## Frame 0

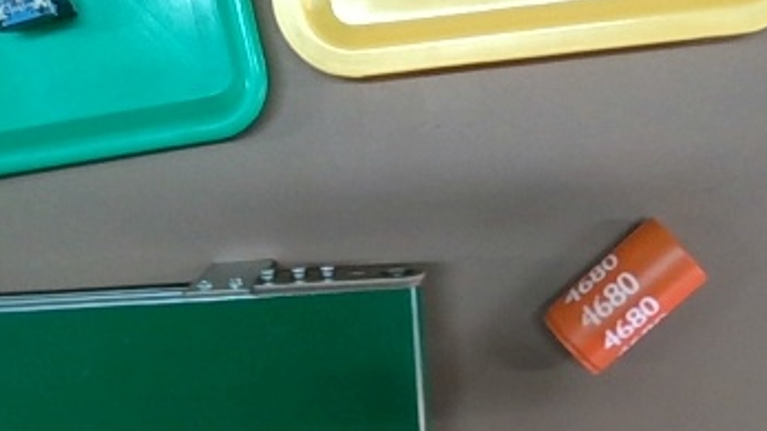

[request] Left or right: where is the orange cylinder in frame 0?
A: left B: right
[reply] B: right
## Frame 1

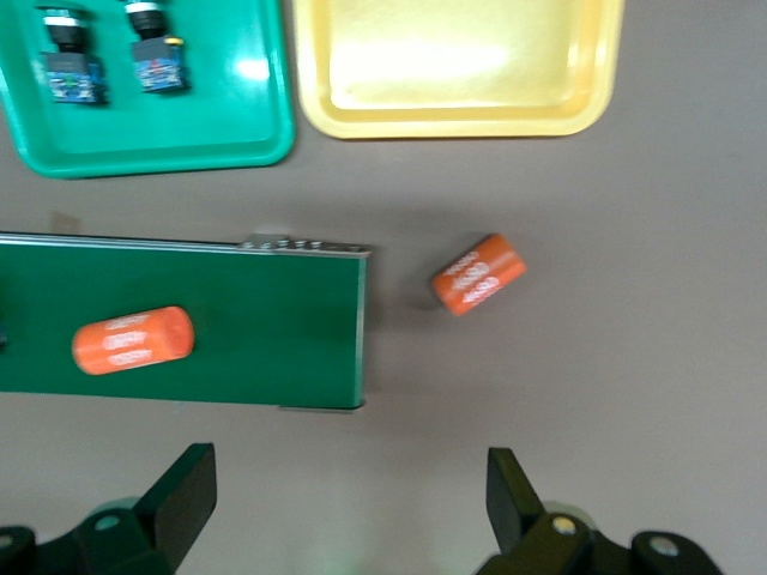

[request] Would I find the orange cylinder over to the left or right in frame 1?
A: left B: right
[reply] A: left
